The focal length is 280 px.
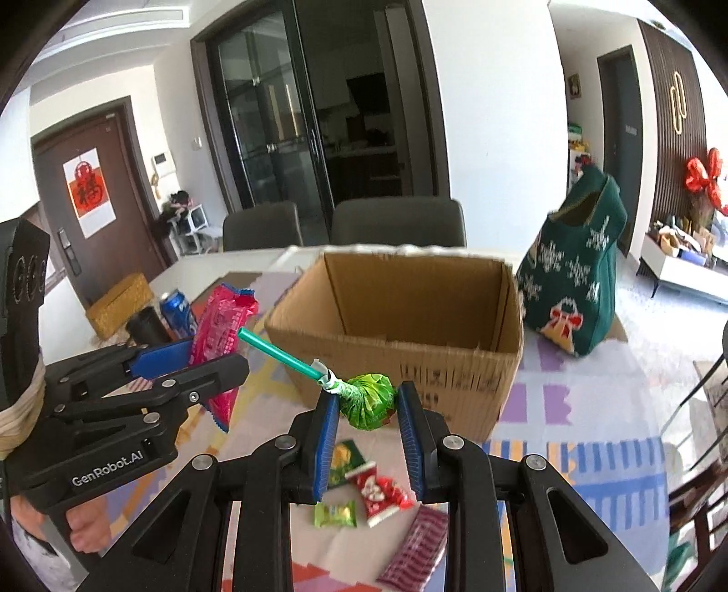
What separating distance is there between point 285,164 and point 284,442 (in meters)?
1.863

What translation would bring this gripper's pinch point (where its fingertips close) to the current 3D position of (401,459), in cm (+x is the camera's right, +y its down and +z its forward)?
(3.5, 12.2, 14.6)

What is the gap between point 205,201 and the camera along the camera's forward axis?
70.53 inches

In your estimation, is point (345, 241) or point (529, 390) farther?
point (345, 241)

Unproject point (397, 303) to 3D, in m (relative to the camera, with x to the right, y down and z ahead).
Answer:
(0.038, -0.013, 0.365)

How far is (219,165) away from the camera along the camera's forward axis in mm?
1564

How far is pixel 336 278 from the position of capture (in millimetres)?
372

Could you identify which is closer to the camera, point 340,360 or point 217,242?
point 340,360

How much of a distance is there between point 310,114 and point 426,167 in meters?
0.730

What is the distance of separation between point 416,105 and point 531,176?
689 millimetres

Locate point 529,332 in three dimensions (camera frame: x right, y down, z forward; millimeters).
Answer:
(251, 30, 385)

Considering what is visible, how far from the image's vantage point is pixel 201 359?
0.454ft

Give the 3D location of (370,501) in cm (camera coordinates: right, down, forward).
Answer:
(0.2, 18.0, 22.5)

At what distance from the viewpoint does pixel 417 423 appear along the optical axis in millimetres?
83

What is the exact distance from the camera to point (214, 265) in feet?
2.779

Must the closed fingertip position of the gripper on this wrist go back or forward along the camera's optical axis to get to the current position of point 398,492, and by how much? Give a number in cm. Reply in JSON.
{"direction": "forward", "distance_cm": 9.8}

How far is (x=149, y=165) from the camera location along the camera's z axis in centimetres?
148.0

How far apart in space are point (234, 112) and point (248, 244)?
4.207ft

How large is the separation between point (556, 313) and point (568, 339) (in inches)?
1.66

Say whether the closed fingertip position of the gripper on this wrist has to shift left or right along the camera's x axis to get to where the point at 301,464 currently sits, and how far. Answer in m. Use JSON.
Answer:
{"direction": "left", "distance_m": 0.019}

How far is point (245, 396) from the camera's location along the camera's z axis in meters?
0.375

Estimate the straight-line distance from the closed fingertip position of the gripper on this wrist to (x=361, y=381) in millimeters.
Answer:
20

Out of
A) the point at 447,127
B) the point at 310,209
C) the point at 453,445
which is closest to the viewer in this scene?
the point at 453,445

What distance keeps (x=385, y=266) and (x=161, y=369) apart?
265 millimetres

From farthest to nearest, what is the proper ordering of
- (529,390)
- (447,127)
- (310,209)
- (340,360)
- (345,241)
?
(310,209) > (447,127) > (345,241) > (529,390) > (340,360)

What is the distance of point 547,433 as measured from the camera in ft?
0.838

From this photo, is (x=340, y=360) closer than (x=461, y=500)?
No
